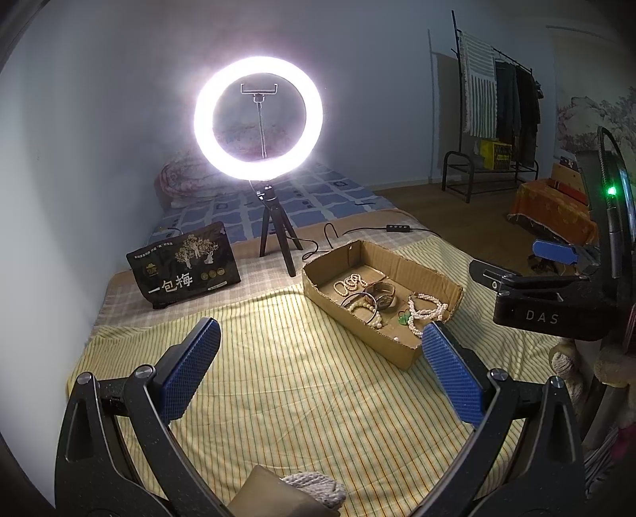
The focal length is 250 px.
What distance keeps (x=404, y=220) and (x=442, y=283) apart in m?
0.39

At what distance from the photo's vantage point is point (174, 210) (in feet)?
3.65

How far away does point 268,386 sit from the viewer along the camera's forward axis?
31.5 cm

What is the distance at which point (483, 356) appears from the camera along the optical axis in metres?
0.30

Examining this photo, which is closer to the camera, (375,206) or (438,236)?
(438,236)

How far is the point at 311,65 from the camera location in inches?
55.00

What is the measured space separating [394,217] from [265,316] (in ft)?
1.76

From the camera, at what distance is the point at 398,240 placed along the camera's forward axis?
25.31 inches

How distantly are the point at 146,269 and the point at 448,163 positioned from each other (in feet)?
7.84

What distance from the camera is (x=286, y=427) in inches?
10.19

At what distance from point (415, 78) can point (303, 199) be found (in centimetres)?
168.4

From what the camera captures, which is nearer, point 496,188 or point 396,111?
point 396,111

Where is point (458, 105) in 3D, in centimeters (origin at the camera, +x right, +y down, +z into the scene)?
(140.8, -145.5, 185.0)

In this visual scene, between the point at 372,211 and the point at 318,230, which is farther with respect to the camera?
the point at 372,211

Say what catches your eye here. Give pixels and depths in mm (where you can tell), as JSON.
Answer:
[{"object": "brown watch", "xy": [381, 294]}, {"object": "black snack bag", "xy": [184, 264], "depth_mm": 472}, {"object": "tripod", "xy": [258, 119]}, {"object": "shallow cardboard box", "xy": [433, 278], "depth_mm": 418}]

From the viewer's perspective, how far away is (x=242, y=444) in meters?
0.23

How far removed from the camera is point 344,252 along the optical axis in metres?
0.52

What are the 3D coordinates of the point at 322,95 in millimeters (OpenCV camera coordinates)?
(31, -1141, 1548)
